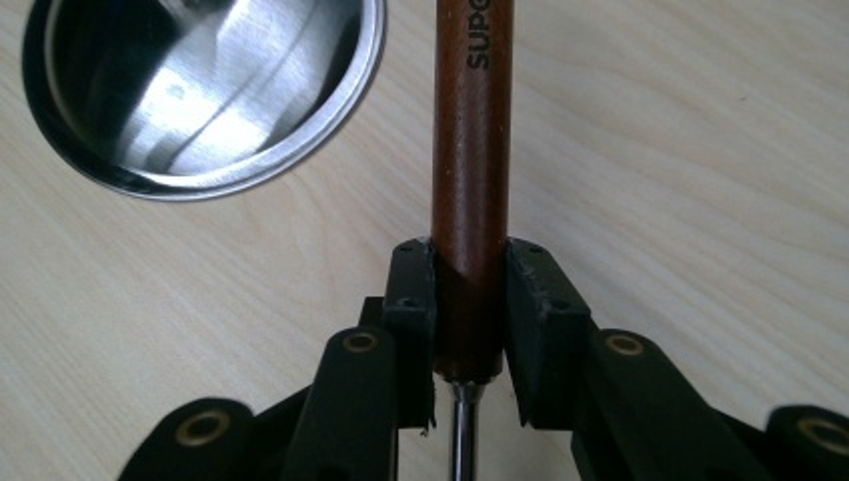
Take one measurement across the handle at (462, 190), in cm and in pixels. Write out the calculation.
True size ≈ 1.5 cm
Edge pixels: (434, 190), (508, 192)
Size in the image = √((508 − 434)² + (192 − 190)²) = 74 px
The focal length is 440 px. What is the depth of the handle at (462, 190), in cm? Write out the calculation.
Depth = focal length × true size / size in the image = 440 × 1.5 / 74 = 8.9 cm
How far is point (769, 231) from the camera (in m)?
0.15
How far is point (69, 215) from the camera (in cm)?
16.5
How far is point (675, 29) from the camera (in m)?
0.17
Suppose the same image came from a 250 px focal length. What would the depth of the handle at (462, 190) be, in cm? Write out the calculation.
Depth = focal length × true size / size in the image = 250 × 1.5 / 74 = 5.1 cm
